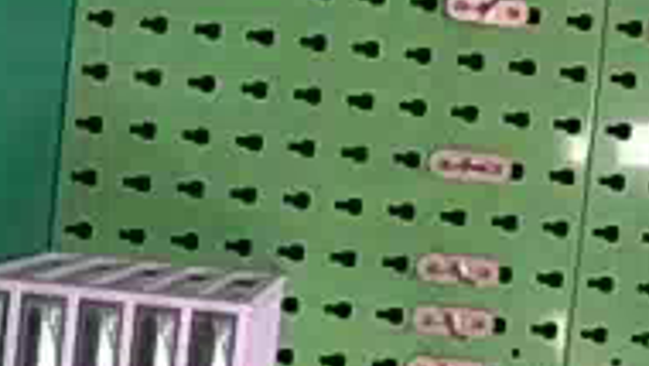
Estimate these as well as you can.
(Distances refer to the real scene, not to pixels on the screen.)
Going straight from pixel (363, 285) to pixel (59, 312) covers 25.1 cm.
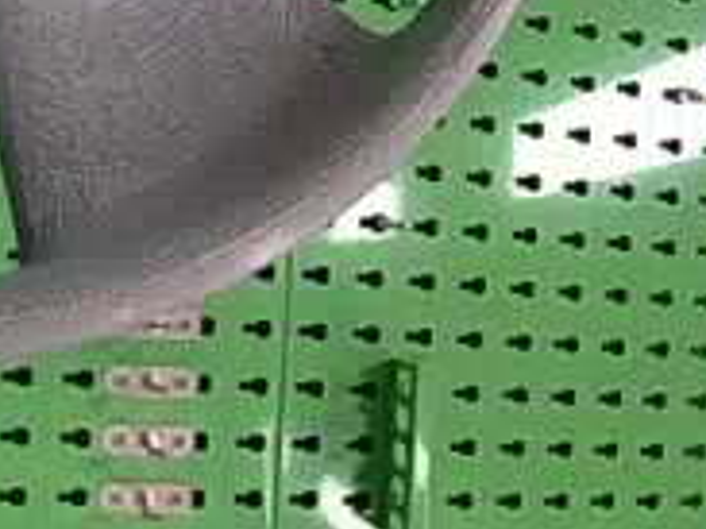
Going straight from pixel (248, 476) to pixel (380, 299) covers 18.9 cm.
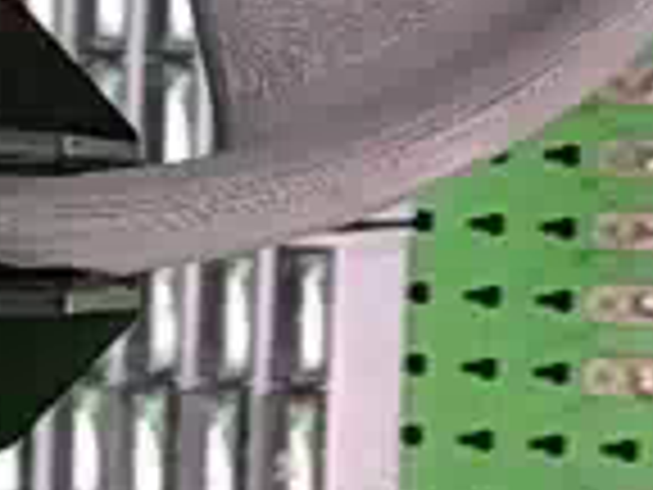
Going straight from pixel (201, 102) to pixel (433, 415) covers 26.3 cm.
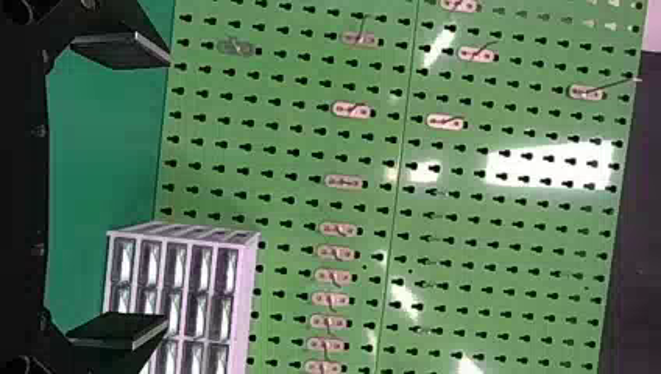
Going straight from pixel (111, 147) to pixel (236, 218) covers 26.5 cm.
